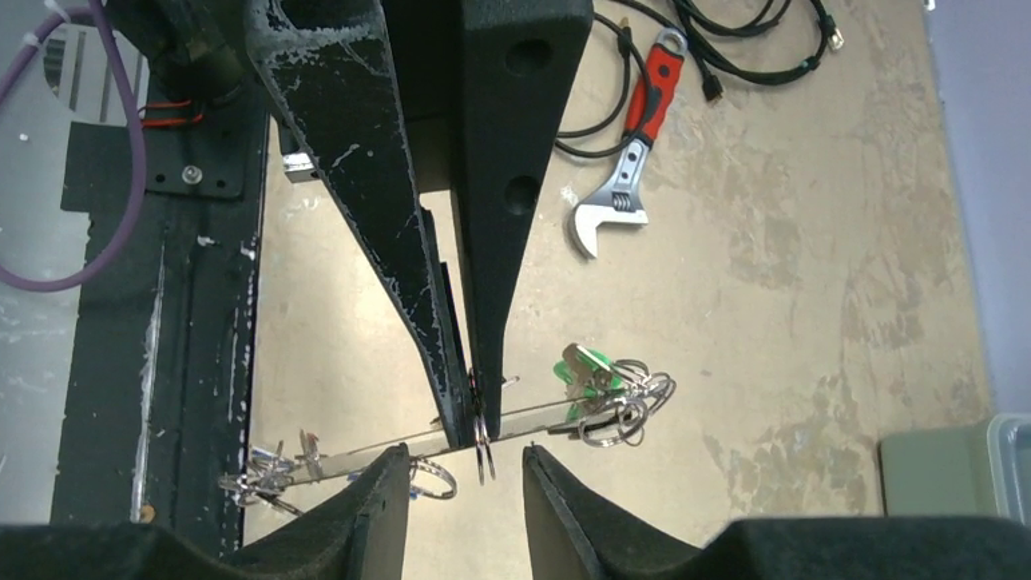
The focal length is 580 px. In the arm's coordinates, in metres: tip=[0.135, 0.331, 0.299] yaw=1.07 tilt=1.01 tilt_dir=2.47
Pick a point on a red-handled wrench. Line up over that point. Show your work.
Red-handled wrench: at (627, 161)
Going straight down, the gripper lands at: (455, 430)
Offset right in the picture ≈ 0.219 m
Offset up in the picture ≈ 0.233 m
Picture right, in the arm's axes = (cos(yaw), sin(yaw)) = (cos(1.07), sin(1.07)) = (0.480, 0.877)
Picture up, in the arm's axes = (-sin(yaw), cos(yaw)) = (-0.877, 0.480)
Move = offset right × picture right + offset up × picture up = 0.219 × (0.480, 0.877) + 0.233 × (-0.877, 0.480) = (-0.099, 0.304) m
Target = tip + move = (0.135, 0.331) + (-0.099, 0.304) = (0.036, 0.635) m
Length of the move = √((-0.099)² + 0.304²) = 0.320 m
Already lined up (within 0.02 m)? 0.320 ≥ 0.02, so no
